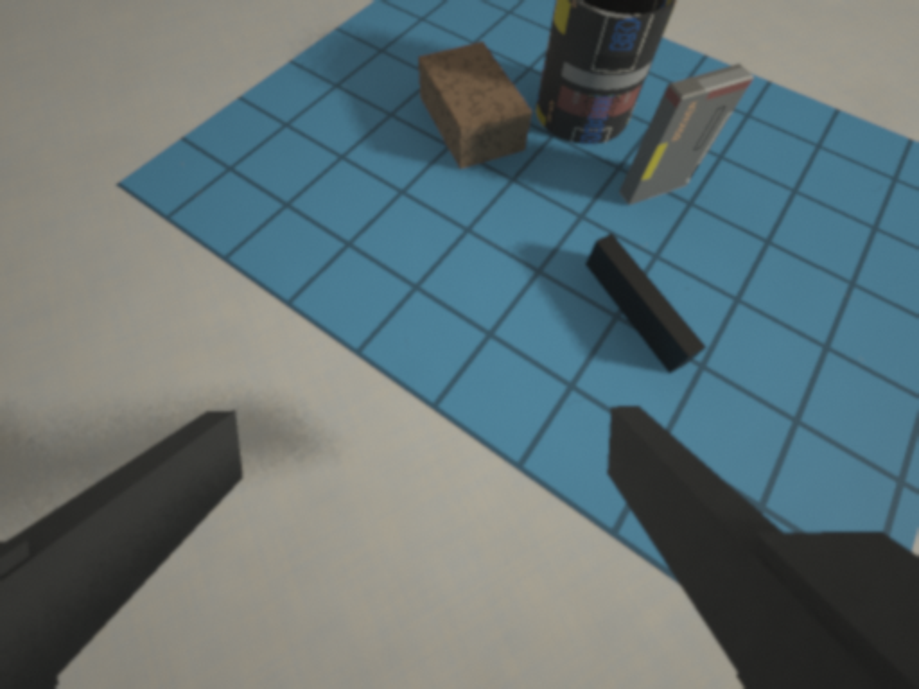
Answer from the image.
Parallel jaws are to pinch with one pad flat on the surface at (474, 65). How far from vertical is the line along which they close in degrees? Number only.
0
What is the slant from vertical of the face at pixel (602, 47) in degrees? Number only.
0
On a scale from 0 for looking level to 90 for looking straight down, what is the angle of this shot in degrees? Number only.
65
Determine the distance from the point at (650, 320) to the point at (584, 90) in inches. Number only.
4.7
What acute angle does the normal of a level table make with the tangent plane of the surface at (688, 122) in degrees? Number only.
0
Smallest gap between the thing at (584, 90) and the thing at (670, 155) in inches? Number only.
1.3
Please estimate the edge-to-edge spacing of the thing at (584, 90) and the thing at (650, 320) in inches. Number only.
2.9
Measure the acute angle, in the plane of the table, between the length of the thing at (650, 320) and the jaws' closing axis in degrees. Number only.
63
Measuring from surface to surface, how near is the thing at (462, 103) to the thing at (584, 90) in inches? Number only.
0.7
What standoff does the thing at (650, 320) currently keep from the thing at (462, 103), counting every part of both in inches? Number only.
3.0
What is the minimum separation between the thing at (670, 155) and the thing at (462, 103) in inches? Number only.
2.1
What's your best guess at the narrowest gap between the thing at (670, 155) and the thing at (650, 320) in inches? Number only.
1.4
